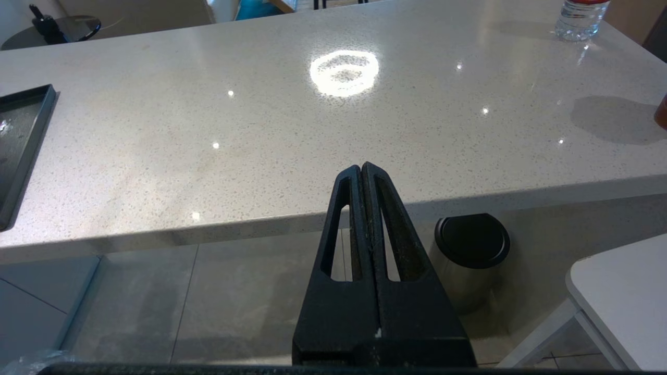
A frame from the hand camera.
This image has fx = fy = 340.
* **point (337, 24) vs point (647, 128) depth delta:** 29.0 cm.
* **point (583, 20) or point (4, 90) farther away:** Point (4, 90).
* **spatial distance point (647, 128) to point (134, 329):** 145.9 cm.
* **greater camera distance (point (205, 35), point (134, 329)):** Point (134, 329).
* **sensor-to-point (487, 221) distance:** 97.8 cm.
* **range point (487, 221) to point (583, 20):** 56.5 cm.
